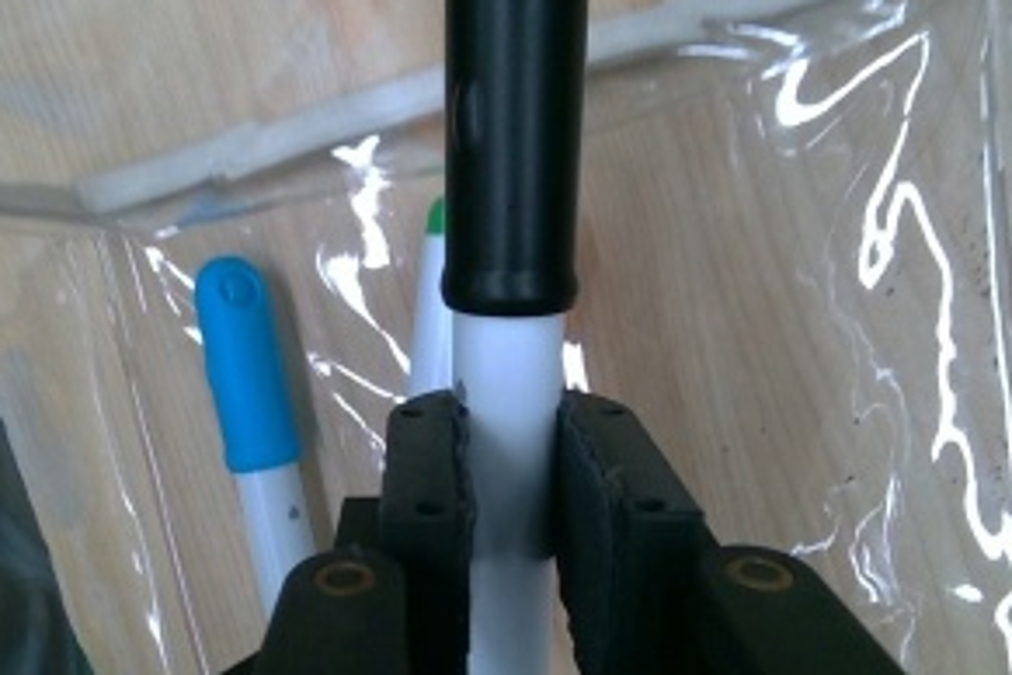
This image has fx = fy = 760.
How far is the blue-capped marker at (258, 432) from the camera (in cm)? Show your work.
Real size: about 1.5 cm
Edges: (224, 440), (292, 426)
Apparent size = sqrt((292 - 224)^2 + (440 - 426)^2) = 69 px
Depth = focal length * real size / apparent size = 760 * 1.5 / 69 = 16.5 cm
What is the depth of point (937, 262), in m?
0.15
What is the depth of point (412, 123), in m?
0.16
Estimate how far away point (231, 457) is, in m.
0.17
